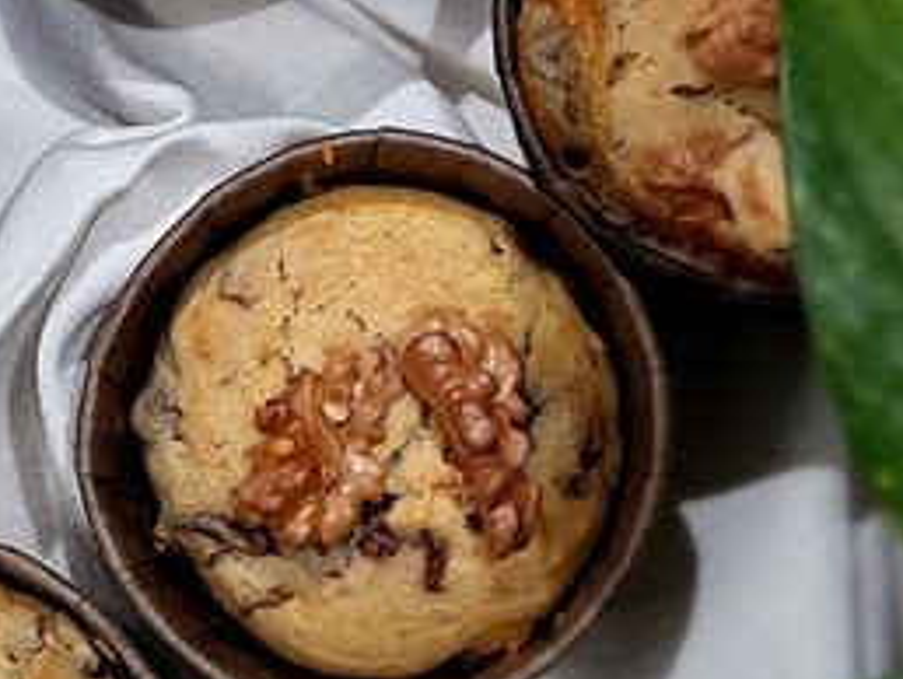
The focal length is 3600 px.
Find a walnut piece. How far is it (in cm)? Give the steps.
Pixel: (477, 421)
Endpoints: (439, 313), (523, 544)
Size in the image = sqrt((523 - 439)^2 + (544 - 313)^2) = 246 px
Real size: about 2.8 cm
Distance = focal length * real size / size in the image = 3600 * 2.8 / 246 = 41.0 cm
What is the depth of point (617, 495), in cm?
42.3
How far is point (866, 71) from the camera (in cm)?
34.9
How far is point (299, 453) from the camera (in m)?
0.413
